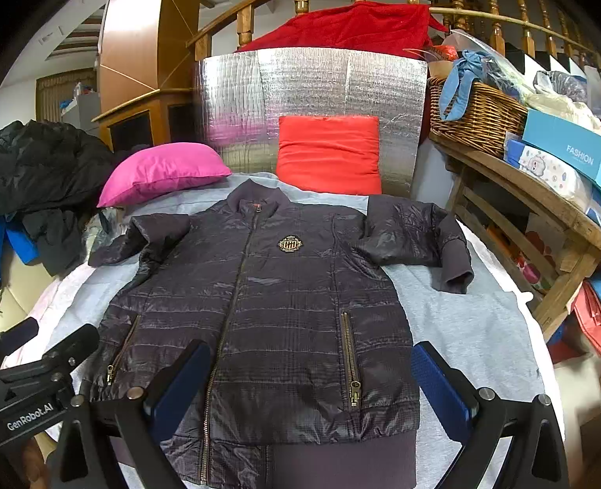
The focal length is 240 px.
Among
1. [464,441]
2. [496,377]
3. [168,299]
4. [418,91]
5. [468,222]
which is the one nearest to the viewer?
[464,441]

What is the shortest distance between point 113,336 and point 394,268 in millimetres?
544

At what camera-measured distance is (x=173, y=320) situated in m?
0.34

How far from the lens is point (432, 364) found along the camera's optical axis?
8.0 cm

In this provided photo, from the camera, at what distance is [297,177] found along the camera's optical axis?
2.790 ft

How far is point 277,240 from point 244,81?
2.572ft

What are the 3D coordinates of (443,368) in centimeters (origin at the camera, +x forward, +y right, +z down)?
(7.5, 5.7, 4.8)

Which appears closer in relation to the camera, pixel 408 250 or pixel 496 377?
pixel 496 377

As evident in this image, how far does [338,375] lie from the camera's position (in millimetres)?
264

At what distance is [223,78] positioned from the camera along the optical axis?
83.2 cm

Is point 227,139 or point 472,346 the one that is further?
point 227,139

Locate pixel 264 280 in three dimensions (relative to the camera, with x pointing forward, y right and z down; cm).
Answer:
(42.0, -6.3, 6.3)

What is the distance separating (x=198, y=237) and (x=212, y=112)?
70.5 centimetres

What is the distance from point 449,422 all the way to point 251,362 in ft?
0.87

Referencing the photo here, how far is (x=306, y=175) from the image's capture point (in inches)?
33.45

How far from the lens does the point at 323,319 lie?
1.126ft

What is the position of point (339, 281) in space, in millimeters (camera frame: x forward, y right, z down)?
(415, 68, 63)

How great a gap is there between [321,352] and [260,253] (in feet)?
0.84

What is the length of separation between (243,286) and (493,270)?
0.58 m

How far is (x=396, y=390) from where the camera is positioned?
236mm

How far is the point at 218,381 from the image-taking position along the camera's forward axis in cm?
25.3

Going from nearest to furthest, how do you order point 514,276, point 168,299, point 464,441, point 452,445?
point 464,441 → point 452,445 → point 168,299 → point 514,276
